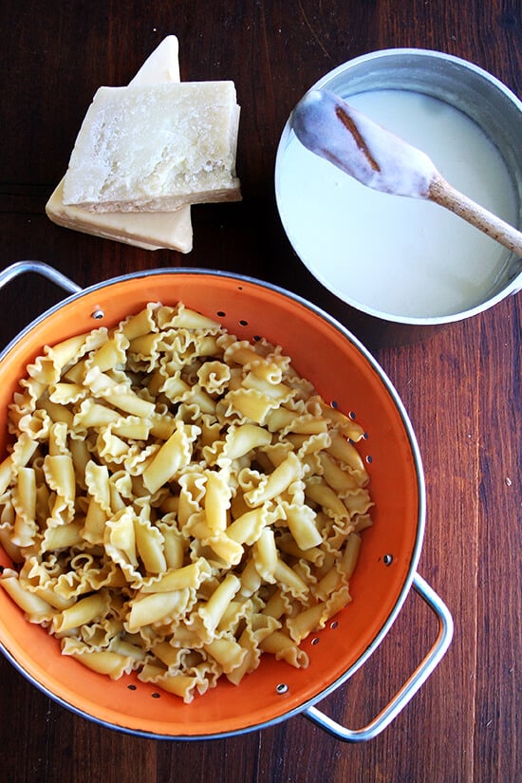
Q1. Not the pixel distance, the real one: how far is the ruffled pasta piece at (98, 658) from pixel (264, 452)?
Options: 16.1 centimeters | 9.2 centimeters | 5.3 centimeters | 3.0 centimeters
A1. 16.1 centimeters

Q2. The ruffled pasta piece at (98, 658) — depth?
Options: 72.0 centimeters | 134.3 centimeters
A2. 72.0 centimeters

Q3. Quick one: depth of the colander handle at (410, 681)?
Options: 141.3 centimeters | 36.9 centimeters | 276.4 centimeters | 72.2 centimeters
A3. 72.2 centimeters

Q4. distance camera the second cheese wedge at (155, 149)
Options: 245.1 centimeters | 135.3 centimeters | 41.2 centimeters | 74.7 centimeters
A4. 74.7 centimeters

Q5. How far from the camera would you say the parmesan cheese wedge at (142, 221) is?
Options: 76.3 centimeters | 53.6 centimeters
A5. 76.3 centimeters

